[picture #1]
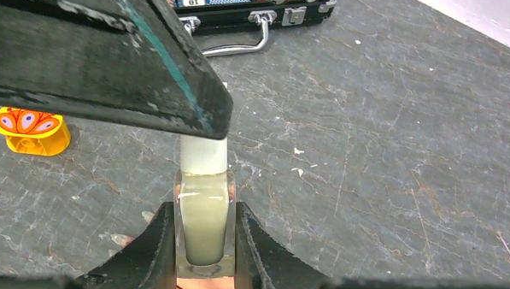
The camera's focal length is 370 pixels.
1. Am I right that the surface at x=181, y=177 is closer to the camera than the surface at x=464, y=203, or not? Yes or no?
Yes
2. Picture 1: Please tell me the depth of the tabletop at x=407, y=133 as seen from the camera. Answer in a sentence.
The tabletop at x=407, y=133 sits about 0.439 m away.
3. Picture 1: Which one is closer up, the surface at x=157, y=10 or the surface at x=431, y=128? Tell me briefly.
The surface at x=157, y=10, it seems.
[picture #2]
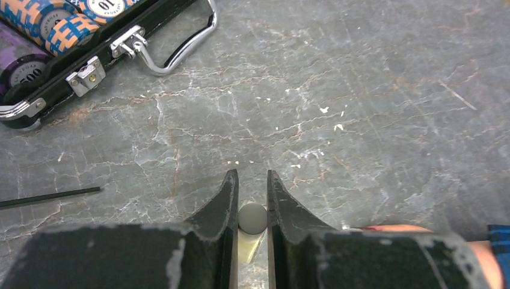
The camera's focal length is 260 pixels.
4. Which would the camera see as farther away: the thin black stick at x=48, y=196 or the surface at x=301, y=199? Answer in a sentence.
My answer is the surface at x=301, y=199.
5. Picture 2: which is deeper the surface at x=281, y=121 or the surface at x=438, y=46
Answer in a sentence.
My answer is the surface at x=438, y=46.
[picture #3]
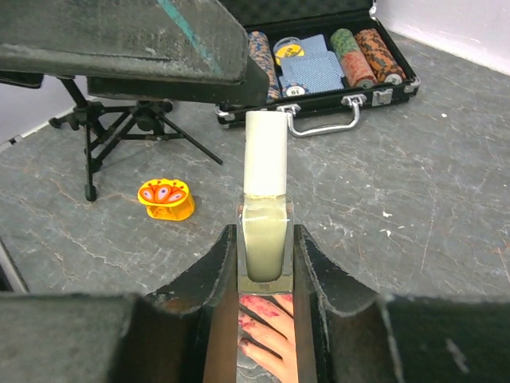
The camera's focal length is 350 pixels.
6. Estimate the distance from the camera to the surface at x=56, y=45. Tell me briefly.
Maybe 0.082 m.
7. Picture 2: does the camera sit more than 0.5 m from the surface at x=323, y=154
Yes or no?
No
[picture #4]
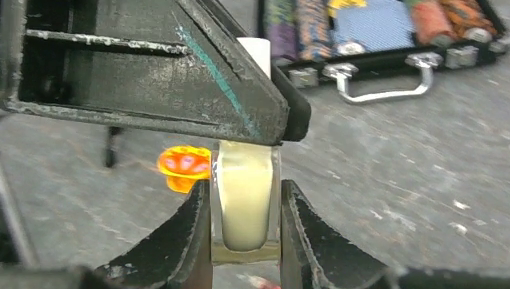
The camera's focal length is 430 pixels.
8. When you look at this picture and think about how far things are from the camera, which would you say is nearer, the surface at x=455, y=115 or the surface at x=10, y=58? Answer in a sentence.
That would be the surface at x=10, y=58.
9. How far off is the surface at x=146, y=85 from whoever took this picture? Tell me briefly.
0.131 m.
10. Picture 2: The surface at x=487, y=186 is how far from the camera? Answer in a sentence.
The surface at x=487, y=186 sits about 0.322 m away.
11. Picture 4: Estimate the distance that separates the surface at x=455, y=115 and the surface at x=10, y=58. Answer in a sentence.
The distance is about 0.451 m.
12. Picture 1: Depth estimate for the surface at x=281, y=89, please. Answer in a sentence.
The depth is 0.444 m.
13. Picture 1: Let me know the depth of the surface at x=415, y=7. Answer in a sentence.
The surface at x=415, y=7 sits about 0.578 m away.
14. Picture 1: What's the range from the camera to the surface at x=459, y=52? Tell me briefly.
Looks like 0.534 m.
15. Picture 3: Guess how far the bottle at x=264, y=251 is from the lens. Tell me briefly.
Somewhere near 0.118 m.
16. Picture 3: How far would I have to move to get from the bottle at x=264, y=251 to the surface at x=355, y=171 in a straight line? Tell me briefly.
Around 0.355 m.
